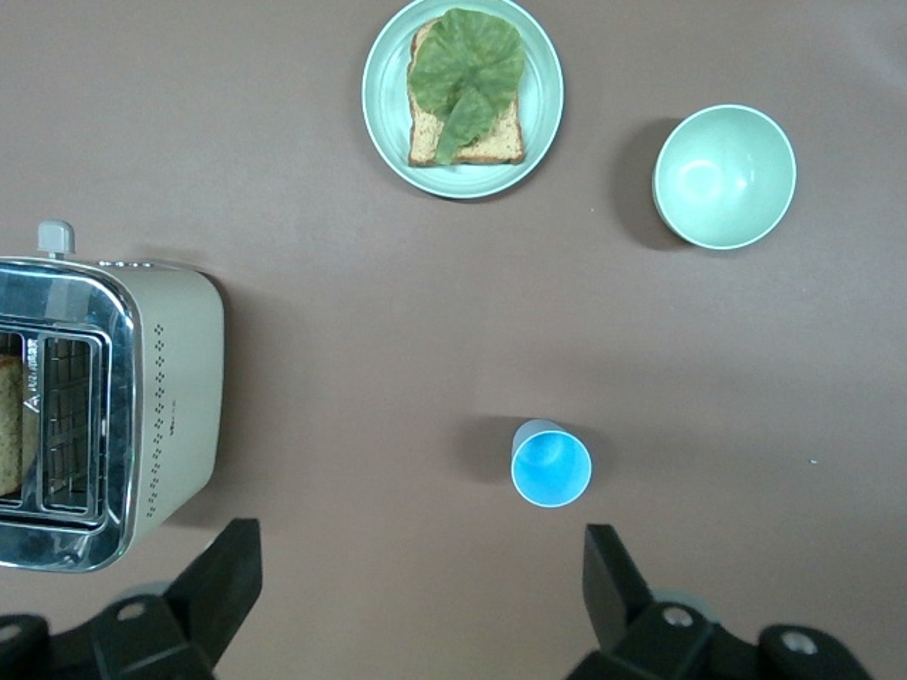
Prompt: What would the coordinates of the blue cup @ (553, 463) be in the camera's reference frame (x right, y down, z forward), in millimetres?
Response: (102, 126, 589)

Prompt: Determine the vector, in millimetres, from the camera's origin to the toaster, with components along x right, y down, z forward.
Response: (-264, 0, 414)

